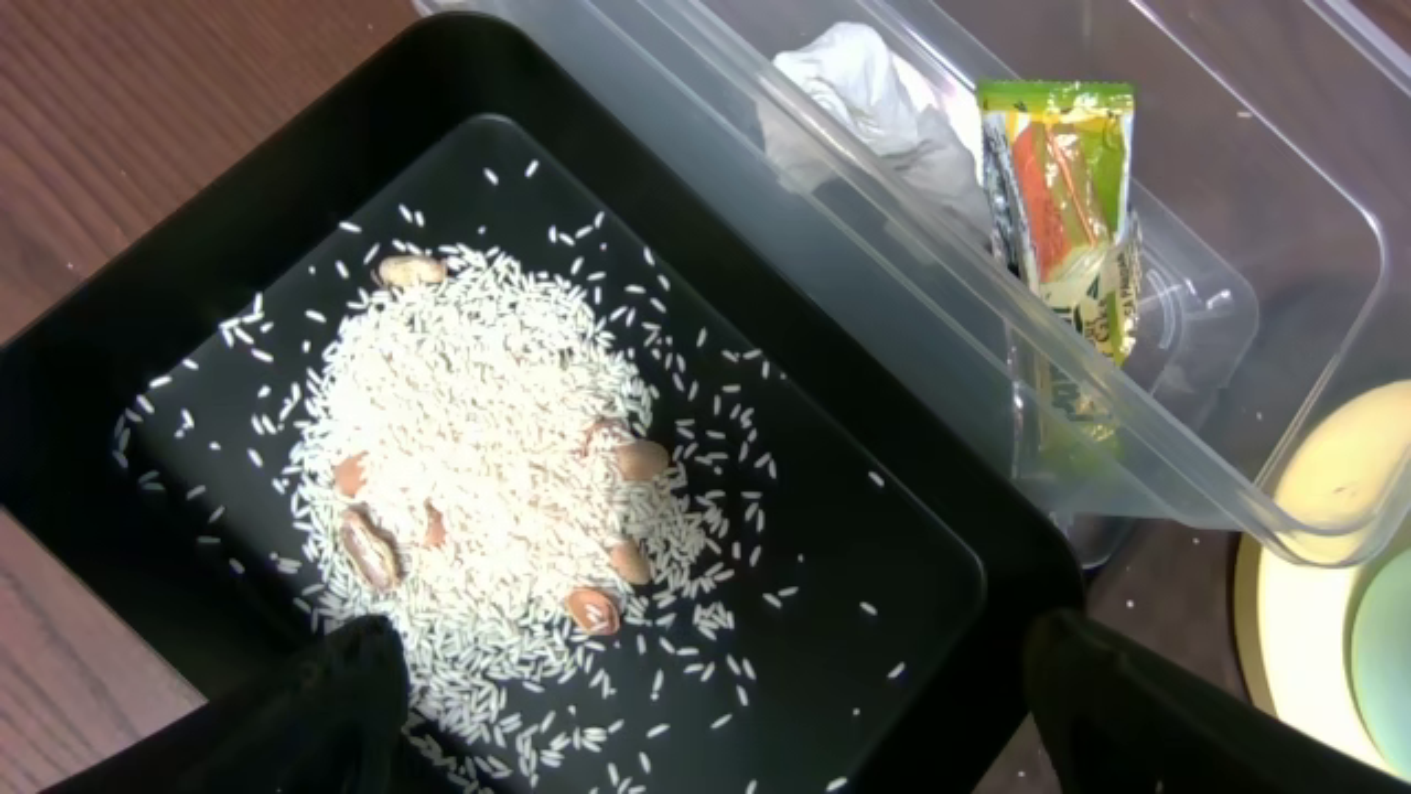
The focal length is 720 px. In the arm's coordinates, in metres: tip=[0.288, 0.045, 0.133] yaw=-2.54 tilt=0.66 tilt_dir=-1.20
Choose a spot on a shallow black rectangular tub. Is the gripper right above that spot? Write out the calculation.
Shallow black rectangular tub: at (882, 596)
Spot straight below the gripper: (633, 583)
Offset right in the picture: about 0.084 m
Offset up in the picture: about -0.004 m
Picture right, in the arm's axes = (cos(yaw), sin(yaw)) = (cos(-2.54), sin(-2.54)) = (-0.824, -0.566)
Picture up, in the arm's axes = (-sin(yaw), cos(yaw)) = (0.566, -0.824)
Move = offset right * picture right + offset up * picture up = 0.084 * (-0.824, -0.566) + (-0.004) * (0.566, -0.824) = (-0.071, -0.044) m
New position = tip + move = (0.288, 0.045) + (-0.071, -0.044) = (0.217, 0.001) m
Length of the move = sqrt((-0.071)^2 + (-0.044)^2) = 0.084 m
Lined up (within 0.02 m)? 0.084 >= 0.02, so no
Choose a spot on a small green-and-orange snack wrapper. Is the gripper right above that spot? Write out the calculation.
Small green-and-orange snack wrapper: at (1061, 188)
Spot straight below the gripper: (633, 583)
Offset right in the picture: about 0.141 m
Offset up in the picture: about 0.133 m
Picture right, in the arm's axes = (cos(yaw), sin(yaw)) = (cos(-2.54), sin(-2.54)) = (-0.824, -0.566)
Picture up, in the arm's axes = (-sin(yaw), cos(yaw)) = (0.566, -0.824)
Move = offset right * picture right + offset up * picture up = 0.141 * (-0.824, -0.566) + 0.133 * (0.566, -0.824) = (-0.041, -0.189) m
New position = tip + move = (0.288, 0.045) + (-0.041, -0.189) = (0.247, -0.144) m
Length of the move = sqrt((-0.041)^2 + (-0.189)^2) = 0.193 m
Lined up (within 0.02 m)? 0.193 >= 0.02, so no
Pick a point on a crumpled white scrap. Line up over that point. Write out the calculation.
Crumpled white scrap: at (874, 89)
Spot straight below the gripper: (633, 583)
Offset right in the picture: about 0.072 m
Offset up in the picture: about 0.159 m
Picture right, in the arm's axes = (cos(yaw), sin(yaw)) = (cos(-2.54), sin(-2.54)) = (-0.824, -0.566)
Picture up, in the arm's axes = (-sin(yaw), cos(yaw)) = (0.566, -0.824)
Move = offset right * picture right + offset up * picture up = 0.072 * (-0.824, -0.566) + 0.159 * (0.566, -0.824) = (0.031, -0.172) m
New position = tip + move = (0.288, 0.045) + (0.031, -0.172) = (0.319, -0.127) m
Length of the move = sqrt(0.031^2 + (-0.172)^2) = 0.175 m
Lined up before moving (within 0.02 m)? 0.175 >= 0.02, so no
